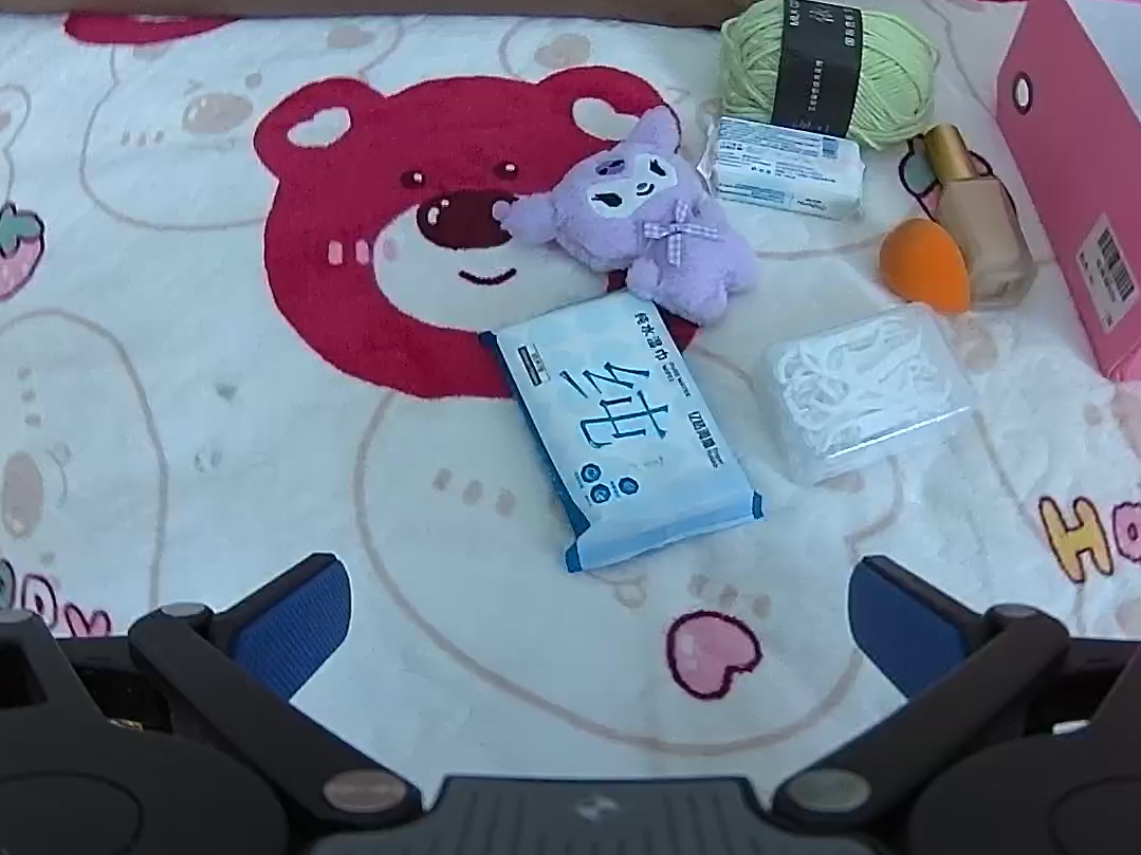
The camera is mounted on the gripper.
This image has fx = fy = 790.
- If the green yarn ball at [899, 62] were nudged slightly to the right in the image, would the gap between it and the wet wipes pack at [646, 472] in the photo shrink?
a) yes b) no
- b
- Suppose a bug flipped the camera feed horizontally. Would the wet wipes pack at [646, 472] then show up to the left or right of the green yarn ball at [899, 62]?
a) left b) right
- b
